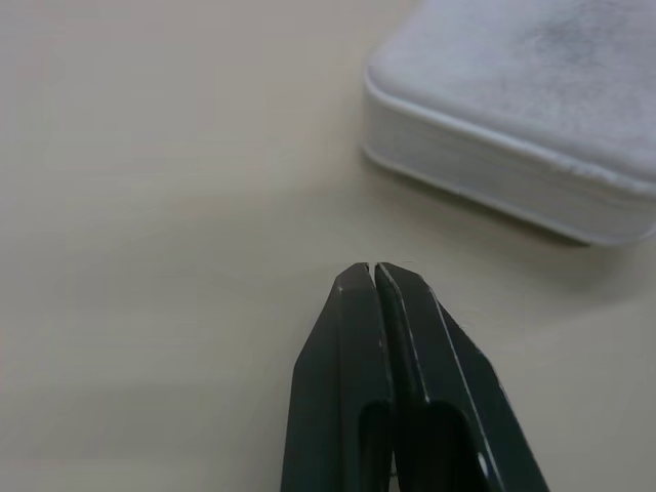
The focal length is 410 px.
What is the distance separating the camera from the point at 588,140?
8.3 cm

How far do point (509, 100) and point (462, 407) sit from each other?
69 millimetres

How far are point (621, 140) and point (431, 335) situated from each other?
5.9 cm

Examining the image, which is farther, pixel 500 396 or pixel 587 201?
pixel 587 201

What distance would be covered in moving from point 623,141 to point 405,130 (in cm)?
4.6

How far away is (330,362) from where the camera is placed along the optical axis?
63 mm

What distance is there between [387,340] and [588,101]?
0.235 ft

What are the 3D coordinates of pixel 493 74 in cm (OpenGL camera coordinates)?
(4.0, 4.2, -9.7)

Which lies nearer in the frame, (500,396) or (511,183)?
(500,396)

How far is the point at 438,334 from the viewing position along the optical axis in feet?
0.216

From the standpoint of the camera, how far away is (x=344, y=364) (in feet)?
0.198

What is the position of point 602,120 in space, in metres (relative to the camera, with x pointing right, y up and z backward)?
(0.059, 0.027, -0.086)

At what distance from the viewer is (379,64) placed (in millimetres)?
102

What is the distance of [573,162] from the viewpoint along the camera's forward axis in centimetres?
8.4

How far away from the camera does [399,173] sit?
0.123 m

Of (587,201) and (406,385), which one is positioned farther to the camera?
(587,201)

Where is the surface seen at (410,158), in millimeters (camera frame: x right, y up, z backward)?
(22, 24, -108)

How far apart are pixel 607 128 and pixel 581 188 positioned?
1.3 cm

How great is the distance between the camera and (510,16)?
0.361ft

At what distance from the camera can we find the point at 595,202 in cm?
8.7
